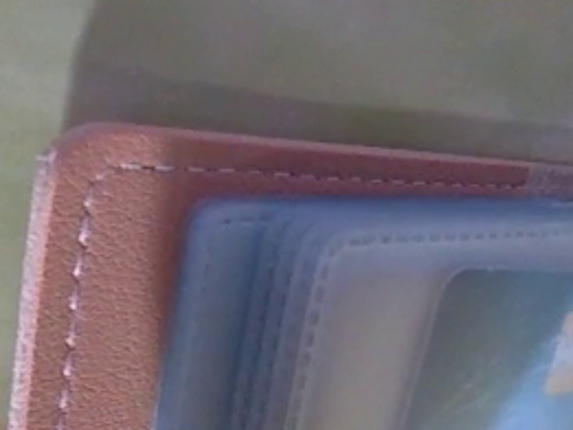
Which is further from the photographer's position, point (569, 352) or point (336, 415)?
point (569, 352)

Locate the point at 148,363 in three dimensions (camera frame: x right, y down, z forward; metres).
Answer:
(-0.012, 0.013, 0.077)

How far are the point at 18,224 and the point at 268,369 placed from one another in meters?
0.025

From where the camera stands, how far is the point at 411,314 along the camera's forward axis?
8.3 cm

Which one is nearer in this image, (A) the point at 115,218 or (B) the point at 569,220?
(A) the point at 115,218

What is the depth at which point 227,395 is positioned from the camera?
0.078m

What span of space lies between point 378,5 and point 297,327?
0.033 meters

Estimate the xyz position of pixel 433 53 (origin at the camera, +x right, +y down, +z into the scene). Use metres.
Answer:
(0.016, -0.017, 0.092)

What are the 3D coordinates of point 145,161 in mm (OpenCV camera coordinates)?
(-11, -4, 72)

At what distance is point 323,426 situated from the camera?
3.17 inches

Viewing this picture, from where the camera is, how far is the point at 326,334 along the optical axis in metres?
0.077

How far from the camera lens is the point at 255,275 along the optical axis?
7.6cm

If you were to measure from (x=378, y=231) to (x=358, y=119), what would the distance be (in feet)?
0.051

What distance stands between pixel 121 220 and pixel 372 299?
0.024 meters

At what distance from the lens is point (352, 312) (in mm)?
78

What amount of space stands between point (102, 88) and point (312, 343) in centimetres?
2.8

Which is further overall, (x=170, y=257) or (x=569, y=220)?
(x=569, y=220)

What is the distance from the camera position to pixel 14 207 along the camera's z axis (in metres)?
0.071

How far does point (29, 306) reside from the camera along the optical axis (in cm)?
7.3

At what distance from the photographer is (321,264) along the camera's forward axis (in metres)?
0.074
